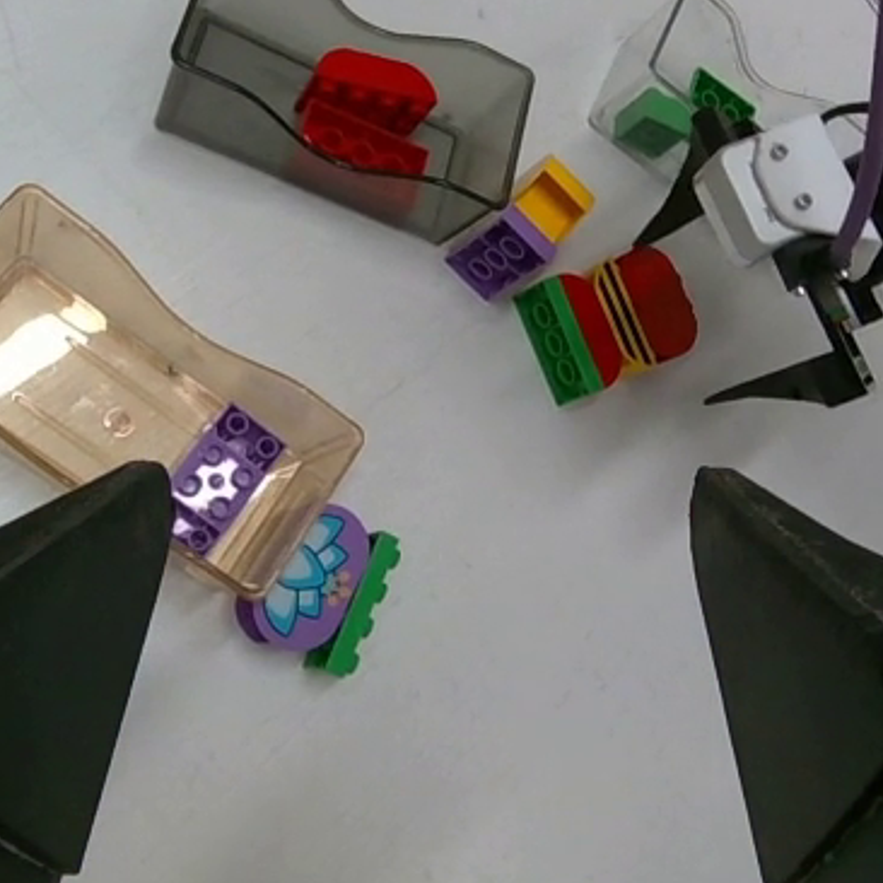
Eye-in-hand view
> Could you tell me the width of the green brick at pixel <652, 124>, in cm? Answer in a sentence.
The real-world width of the green brick at pixel <652, 124> is close to 4.1cm.
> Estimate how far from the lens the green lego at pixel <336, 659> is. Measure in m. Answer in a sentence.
The green lego at pixel <336, 659> appears at a camera distance of 0.394m.
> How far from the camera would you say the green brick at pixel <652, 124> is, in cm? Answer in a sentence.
The green brick at pixel <652, 124> is at a depth of 54.5cm.
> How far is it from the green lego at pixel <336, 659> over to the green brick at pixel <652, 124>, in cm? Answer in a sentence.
Between the green lego at pixel <336, 659> and the green brick at pixel <652, 124>, the distance is 34.4cm.
